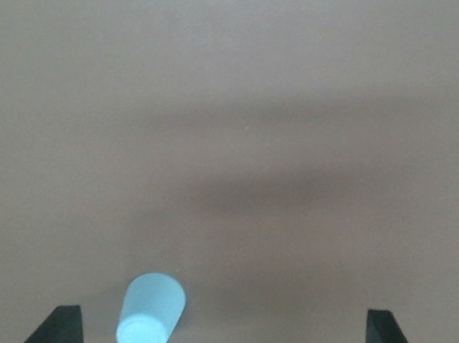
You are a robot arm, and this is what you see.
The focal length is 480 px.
**Question:** Tell me the sideways distance I'd have to cover to line up with the blue cup.
**Answer:** left 10.9 cm

**Question:** Report the distance the blue cup lies ahead of the fingertips along the gripper's heading.
**Answer:** 37.1 cm

